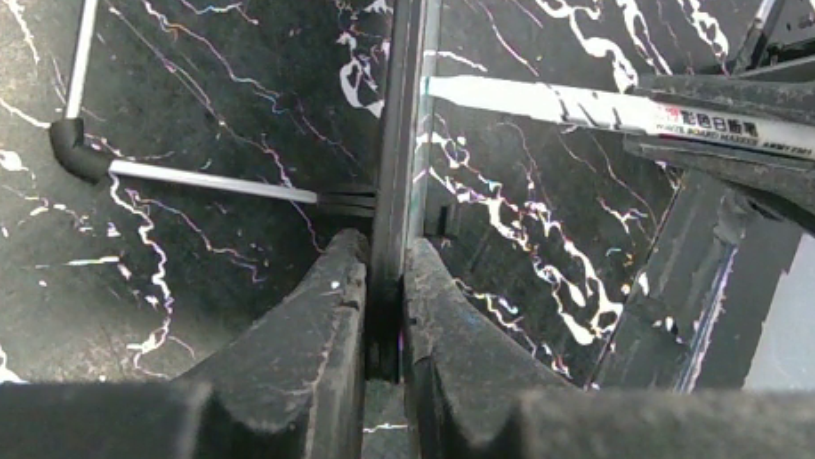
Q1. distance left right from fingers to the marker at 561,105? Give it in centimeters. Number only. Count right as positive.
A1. 4.8

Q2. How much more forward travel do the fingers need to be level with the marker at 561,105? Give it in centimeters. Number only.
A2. 6.2

